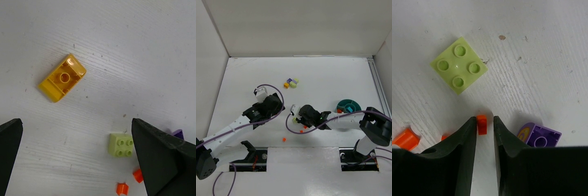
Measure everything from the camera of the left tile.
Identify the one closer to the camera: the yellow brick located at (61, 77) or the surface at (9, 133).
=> surface at (9, 133)
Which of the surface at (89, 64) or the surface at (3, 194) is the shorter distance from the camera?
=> surface at (3, 194)
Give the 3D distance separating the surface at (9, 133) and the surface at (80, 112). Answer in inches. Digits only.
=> 5.8
